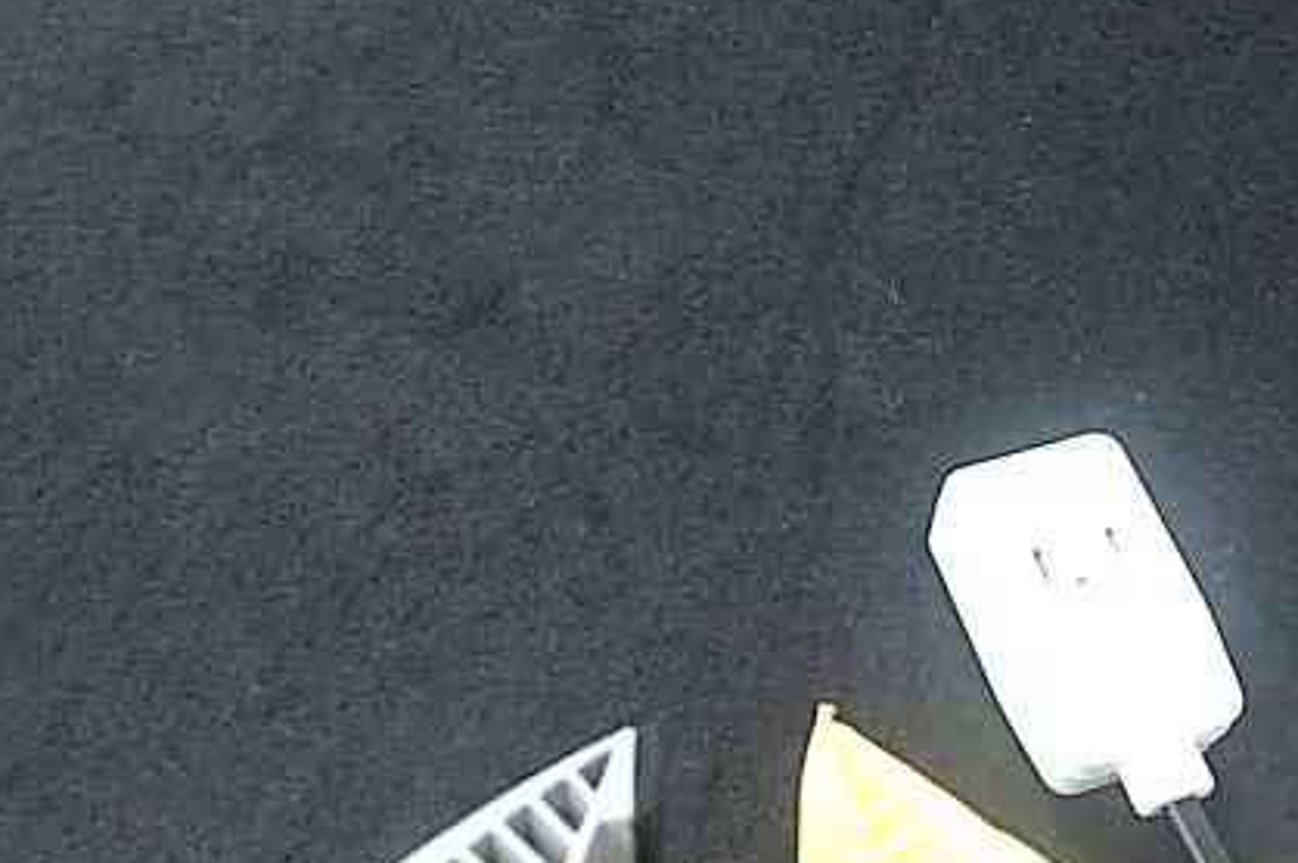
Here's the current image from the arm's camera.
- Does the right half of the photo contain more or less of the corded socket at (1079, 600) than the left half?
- More
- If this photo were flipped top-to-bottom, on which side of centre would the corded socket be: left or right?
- Right
